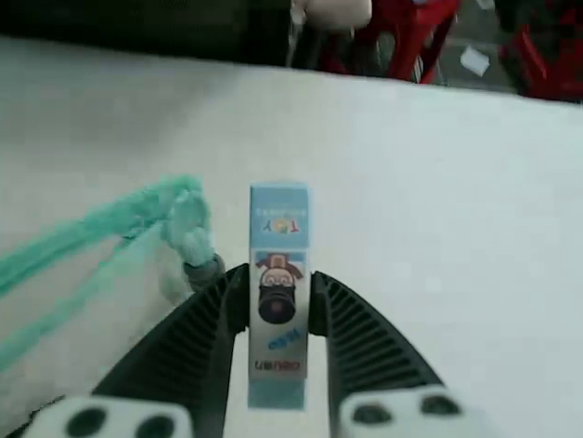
<question>point (218,247) vs point (21,10), which is further away</question>
<answer>point (21,10)</answer>
<question>How far off is point (18,370) from whoever took this picture?</question>
<answer>about 312 mm</answer>
<question>Can you tell how far point (485,127) is from the camera?</question>
<answer>about 482 mm</answer>
<question>If you measured from the camera, would point (30,389) or point (80,126) be closer?</question>
<answer>point (30,389)</answer>
<question>Give me the range from the camera to point (36,81).</question>
<answer>about 435 mm</answer>
